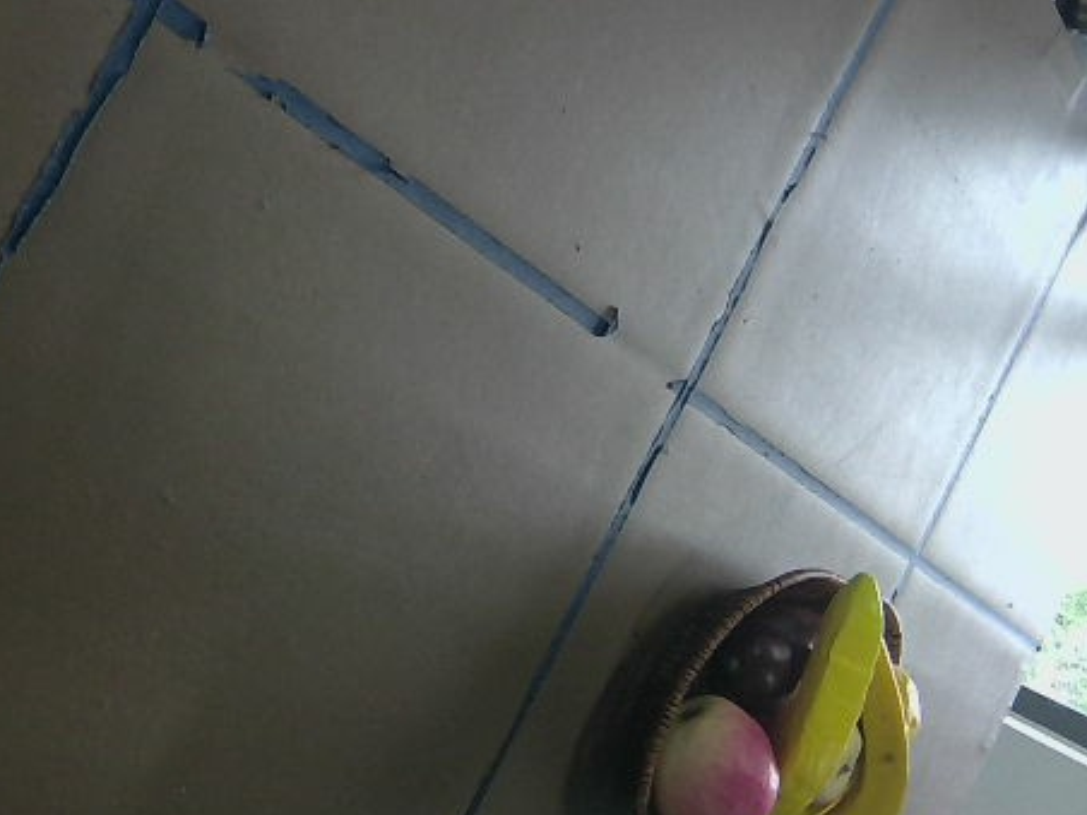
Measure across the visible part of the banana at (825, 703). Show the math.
Real size ≈ 3.9 cm
Edges: (795, 692), (858, 715)
Apparent size = √((858 − 795)² + (715 − 692)²) = 67 px
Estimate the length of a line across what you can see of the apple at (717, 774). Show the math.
Real size ≈ 7.2 cm
Edges: (664, 748), (773, 803)
Apparent size = √((773 − 664)² + (803 − 748)²) = 122 px
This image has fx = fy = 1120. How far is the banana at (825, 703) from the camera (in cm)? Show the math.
Depth = focal length × real size / apparent size = 1120 × 3.9 / 67 = 65.2 cm
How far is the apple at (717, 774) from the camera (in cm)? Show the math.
Depth = focal length × real size / apparent size = 1120 × 7.2 / 122 = 66.1 cm
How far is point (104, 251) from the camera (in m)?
0.406
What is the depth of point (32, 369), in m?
0.401
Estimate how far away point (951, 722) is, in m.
1.088
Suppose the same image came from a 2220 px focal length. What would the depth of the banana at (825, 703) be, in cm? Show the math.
Depth = focal length × real size / apparent size = 2220 × 3.9 / 67 = 129.2 cm
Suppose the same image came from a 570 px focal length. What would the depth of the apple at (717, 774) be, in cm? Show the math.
Depth = focal length × real size / apparent size = 570 × 7.2 / 122 = 33.6 cm
